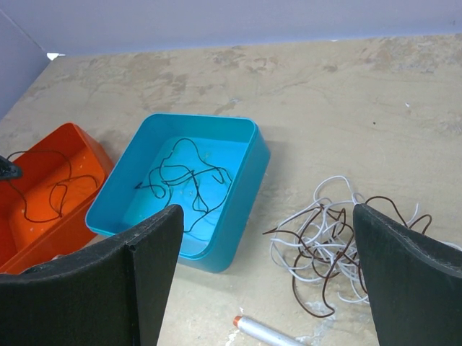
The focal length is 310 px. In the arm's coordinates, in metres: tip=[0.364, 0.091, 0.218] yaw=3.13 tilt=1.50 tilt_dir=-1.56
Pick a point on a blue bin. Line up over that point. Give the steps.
Blue bin: at (182, 143)
Where the gripper would land: (327, 305)
Offset right in the image ~ -0.195 m
Offset up in the image ~ 0.245 m
Image right, in the arm's axes = (cos(yaw), sin(yaw)) = (cos(3.13), sin(3.13)) = (-1.000, 0.012)
Image up, in the arm's axes = (-sin(yaw), cos(yaw)) = (-0.012, -1.000)
Move = offset right * image right + offset up * image up = -0.195 * (-1.000, 0.012) + 0.245 * (-0.012, -1.000) = (0.192, -0.247) m
Target = tip + move = (0.364, 0.091) + (0.192, -0.247) = (0.556, -0.156) m
Distance to move = sqrt(0.192**2 + (-0.247)**2) = 0.313 m
Lined up before the move (within 0.02 m)? 0.313 >= 0.02, so no
